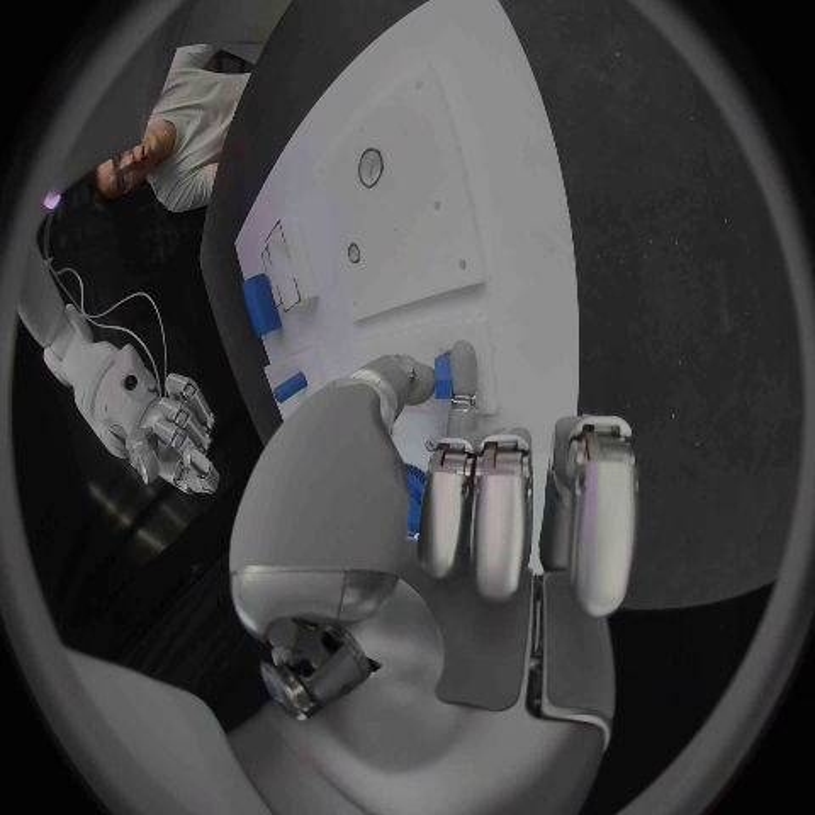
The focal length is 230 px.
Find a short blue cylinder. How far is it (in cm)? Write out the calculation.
Pixel: (258, 297)
Opposite edges: (252, 277), (268, 331)
Size in the image = √((268 − 252)² + (331 − 277)²) = 56 px
True size ≈ 5.5 cm
Distance = focal length × true size / size in the image = 230 × 5.5 / 56 = 22.6 cm
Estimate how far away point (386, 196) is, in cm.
11.9
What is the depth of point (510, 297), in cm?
11.3
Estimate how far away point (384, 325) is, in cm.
16.8
